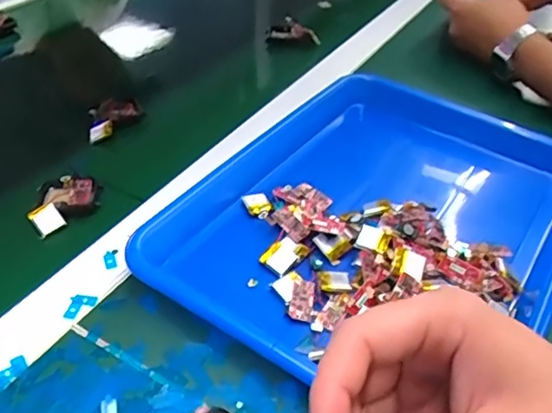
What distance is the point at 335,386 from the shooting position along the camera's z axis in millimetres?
191

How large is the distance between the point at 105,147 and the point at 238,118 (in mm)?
1009

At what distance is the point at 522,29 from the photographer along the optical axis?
0.564 meters

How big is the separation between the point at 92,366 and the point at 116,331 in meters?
0.027

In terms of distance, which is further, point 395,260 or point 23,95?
point 23,95

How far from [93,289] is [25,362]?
61mm

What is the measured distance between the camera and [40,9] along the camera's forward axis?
1.134 metres

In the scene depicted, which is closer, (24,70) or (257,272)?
(257,272)

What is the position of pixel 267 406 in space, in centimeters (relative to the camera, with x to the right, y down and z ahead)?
(-0.5, 11.2, 30.8)

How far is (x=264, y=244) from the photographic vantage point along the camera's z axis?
1.280ft

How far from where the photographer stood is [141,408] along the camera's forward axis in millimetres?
300

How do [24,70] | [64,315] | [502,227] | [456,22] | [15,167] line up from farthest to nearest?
[15,167]
[24,70]
[456,22]
[502,227]
[64,315]

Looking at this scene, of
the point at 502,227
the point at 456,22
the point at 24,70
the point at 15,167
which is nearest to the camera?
the point at 502,227

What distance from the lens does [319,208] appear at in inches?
16.27

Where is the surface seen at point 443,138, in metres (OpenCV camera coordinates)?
(0.158, -0.064, 0.517)

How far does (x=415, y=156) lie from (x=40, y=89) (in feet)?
3.196

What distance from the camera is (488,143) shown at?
49.7cm

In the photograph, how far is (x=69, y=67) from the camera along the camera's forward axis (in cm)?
121.2

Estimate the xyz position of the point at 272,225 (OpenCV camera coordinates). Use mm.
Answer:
(-3, 14, 400)

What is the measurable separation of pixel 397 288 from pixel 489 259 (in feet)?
0.276

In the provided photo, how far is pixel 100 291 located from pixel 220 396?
10.9 cm

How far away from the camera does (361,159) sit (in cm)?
61.0

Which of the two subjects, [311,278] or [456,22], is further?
[456,22]
